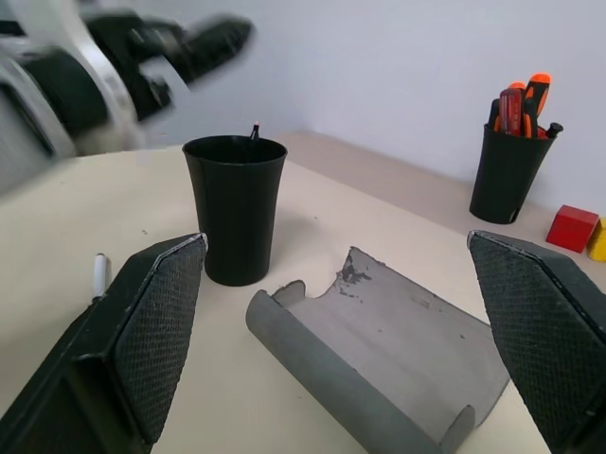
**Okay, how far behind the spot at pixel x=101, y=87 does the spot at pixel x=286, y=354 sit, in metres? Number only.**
0.051

